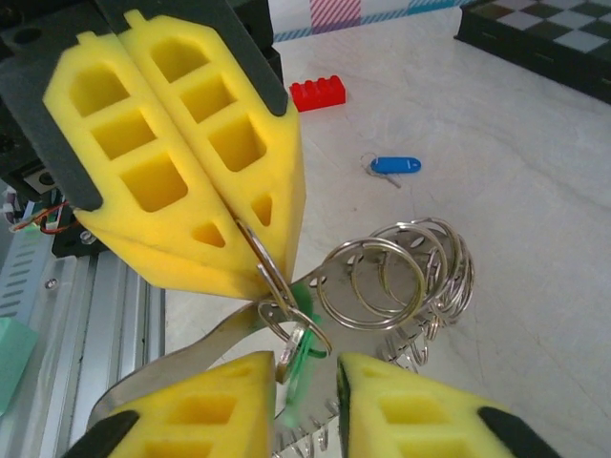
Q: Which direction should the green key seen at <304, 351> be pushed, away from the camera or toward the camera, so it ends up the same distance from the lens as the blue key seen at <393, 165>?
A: away from the camera
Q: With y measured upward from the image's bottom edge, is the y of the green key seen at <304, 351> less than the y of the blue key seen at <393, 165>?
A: yes
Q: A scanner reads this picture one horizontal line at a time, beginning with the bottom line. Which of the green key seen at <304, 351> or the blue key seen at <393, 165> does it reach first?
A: the green key
